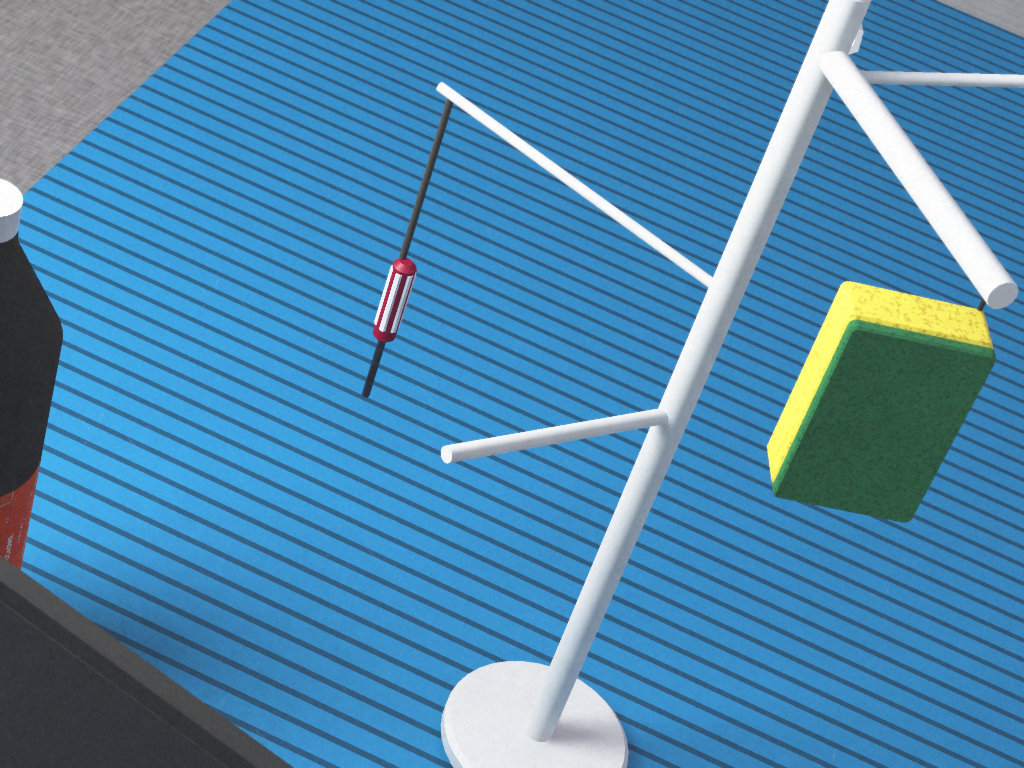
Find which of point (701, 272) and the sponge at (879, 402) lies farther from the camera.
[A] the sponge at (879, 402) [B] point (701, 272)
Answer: [B]
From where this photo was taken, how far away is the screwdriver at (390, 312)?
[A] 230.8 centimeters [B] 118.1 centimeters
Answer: [B]
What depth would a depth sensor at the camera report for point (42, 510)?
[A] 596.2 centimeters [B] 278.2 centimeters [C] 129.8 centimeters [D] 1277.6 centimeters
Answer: [C]
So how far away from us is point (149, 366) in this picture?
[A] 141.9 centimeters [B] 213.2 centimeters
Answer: [A]
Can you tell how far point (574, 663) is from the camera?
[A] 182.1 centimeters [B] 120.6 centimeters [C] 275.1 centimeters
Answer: [B]
